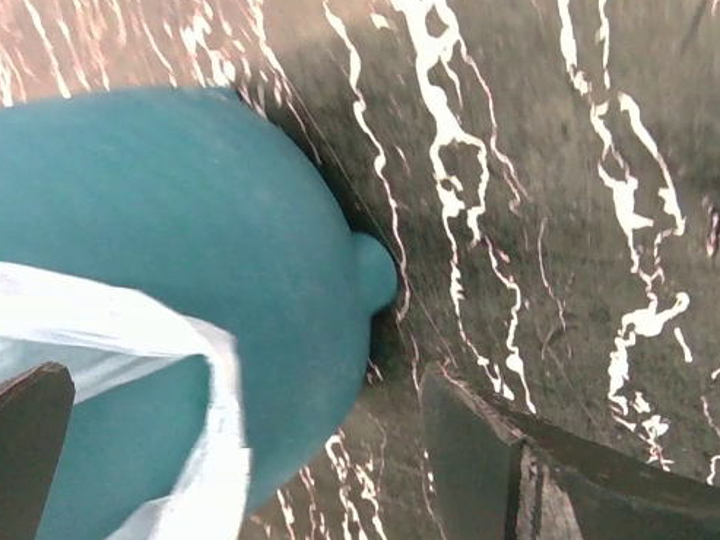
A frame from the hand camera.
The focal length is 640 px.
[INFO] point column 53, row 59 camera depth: 0.44 meters
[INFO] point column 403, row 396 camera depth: 0.32 meters
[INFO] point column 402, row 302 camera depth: 0.29 meters
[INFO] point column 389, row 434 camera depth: 0.33 meters
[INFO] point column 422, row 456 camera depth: 0.32 meters
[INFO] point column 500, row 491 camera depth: 0.10 meters
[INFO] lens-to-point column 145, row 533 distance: 0.18 meters
